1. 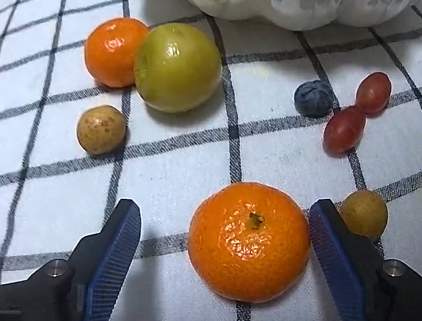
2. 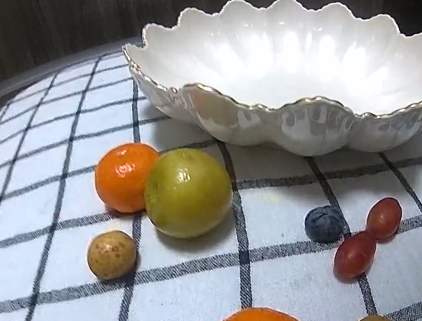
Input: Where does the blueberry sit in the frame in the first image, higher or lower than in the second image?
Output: Higher
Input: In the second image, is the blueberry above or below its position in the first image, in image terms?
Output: Below
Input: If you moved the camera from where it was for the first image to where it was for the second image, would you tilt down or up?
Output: Up
